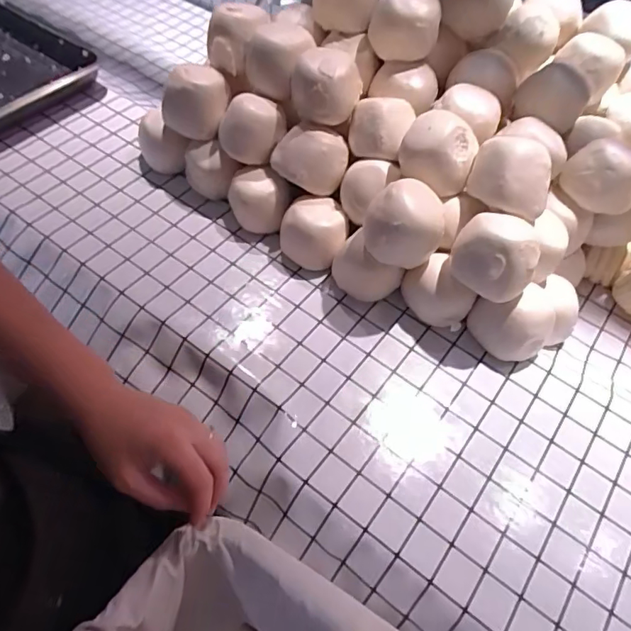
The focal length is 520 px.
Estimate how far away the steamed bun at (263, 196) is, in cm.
68.6
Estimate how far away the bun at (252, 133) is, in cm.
67.1
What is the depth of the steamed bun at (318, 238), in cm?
67.0
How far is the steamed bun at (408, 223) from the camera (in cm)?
58.7
